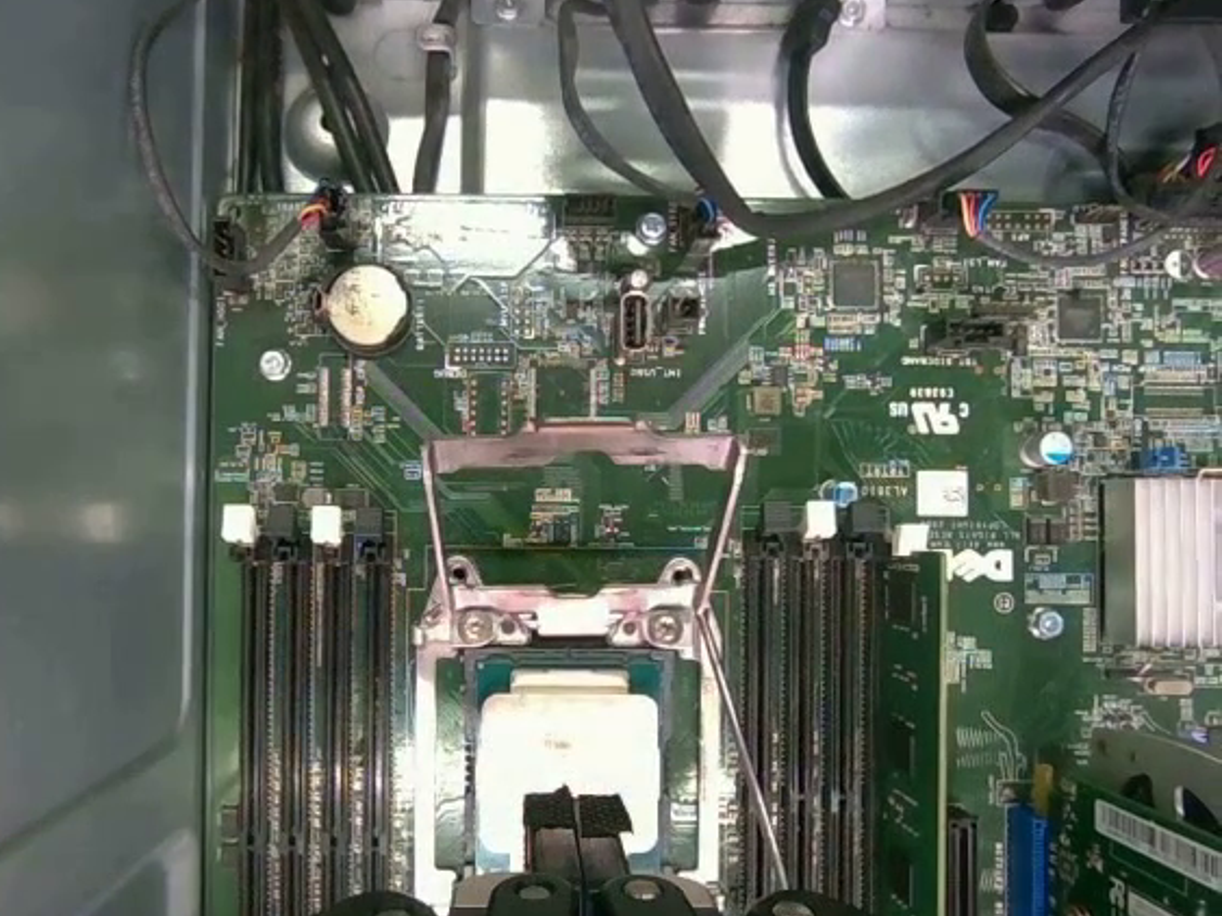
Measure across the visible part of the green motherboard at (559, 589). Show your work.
Physical size ≈ 22.8 cm
Edge pixels: (209, 582), (1107, 601)
Apparent size = √((1107 − 209)² + (601 − 582)²) = 898 px
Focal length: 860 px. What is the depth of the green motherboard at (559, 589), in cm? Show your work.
Distance from the camera = focal length × physical size ÷ apparent size = 860 × 22.8 ÷ 898 = 21.8 cm
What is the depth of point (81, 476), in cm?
15.9
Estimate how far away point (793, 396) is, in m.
0.217
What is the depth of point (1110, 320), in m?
0.218
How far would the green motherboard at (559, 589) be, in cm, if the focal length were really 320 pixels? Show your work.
Distance from the camera = focal length × physical size ÷ apparent size = 320 × 22.8 ÷ 898 = 8.1 cm
